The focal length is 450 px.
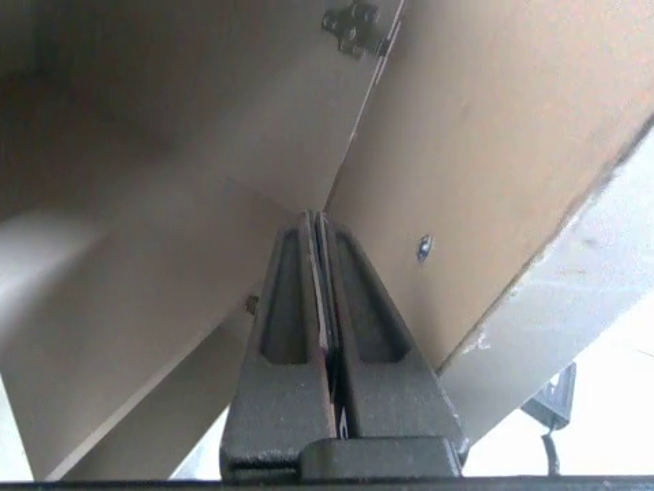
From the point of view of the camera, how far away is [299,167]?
0.498 m

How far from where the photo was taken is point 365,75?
0.416 metres

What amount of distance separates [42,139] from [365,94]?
37.1 cm

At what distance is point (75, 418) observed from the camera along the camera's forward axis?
0.915 ft

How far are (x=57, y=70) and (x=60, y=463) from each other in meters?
0.531

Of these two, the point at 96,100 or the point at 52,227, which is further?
the point at 96,100

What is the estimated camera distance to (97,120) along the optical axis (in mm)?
548

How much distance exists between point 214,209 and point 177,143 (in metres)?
0.127

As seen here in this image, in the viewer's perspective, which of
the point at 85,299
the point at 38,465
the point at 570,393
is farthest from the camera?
the point at 570,393

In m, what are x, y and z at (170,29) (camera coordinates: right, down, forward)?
(-0.173, -0.240, 0.478)

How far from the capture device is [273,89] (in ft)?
1.521

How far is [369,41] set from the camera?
1.311 feet

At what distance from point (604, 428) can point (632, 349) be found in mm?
296

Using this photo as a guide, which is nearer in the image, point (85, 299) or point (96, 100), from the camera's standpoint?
point (85, 299)

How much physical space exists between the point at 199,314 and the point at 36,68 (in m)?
0.476

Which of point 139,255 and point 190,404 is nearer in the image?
point 139,255

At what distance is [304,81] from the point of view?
44.6cm

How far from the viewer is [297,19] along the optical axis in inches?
16.37

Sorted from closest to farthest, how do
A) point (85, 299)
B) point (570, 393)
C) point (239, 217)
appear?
point (85, 299), point (239, 217), point (570, 393)

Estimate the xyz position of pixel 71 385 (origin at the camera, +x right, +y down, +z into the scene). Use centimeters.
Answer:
(-18.0, 9.9, 29.3)

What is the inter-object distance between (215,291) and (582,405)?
904 mm

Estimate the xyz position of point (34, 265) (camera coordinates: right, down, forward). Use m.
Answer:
(-0.250, 0.017, 0.355)

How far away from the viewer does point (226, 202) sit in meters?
0.509
